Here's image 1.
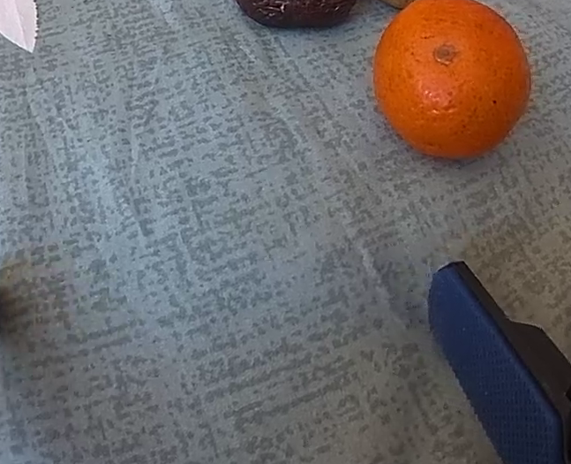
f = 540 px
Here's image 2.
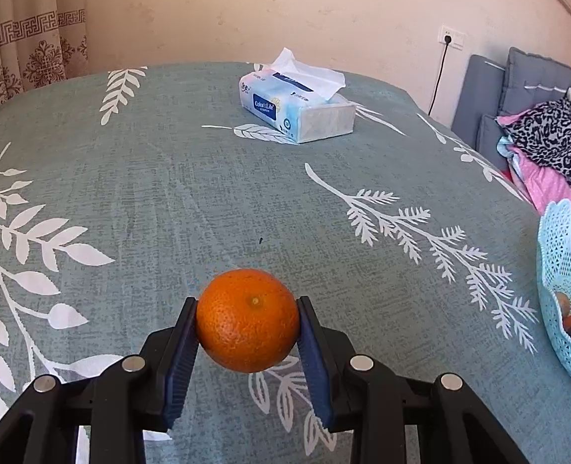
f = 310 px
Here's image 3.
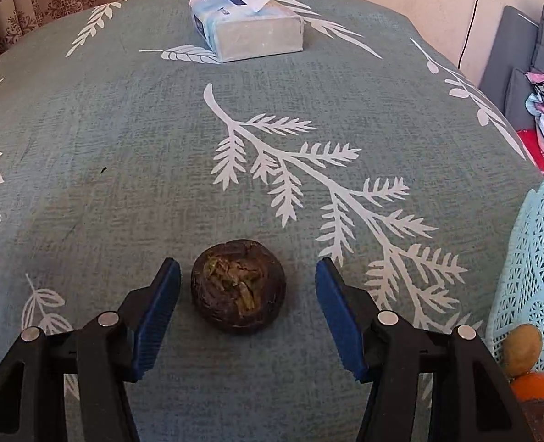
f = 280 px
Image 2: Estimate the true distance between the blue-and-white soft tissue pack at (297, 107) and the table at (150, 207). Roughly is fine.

178 millimetres

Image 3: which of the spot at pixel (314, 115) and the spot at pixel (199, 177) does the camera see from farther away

The spot at pixel (314, 115)

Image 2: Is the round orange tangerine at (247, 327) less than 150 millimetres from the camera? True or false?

True

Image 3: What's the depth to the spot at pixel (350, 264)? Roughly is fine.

136 millimetres

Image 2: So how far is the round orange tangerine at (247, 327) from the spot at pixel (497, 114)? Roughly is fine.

1728 millimetres

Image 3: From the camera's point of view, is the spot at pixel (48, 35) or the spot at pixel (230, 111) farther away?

The spot at pixel (48, 35)

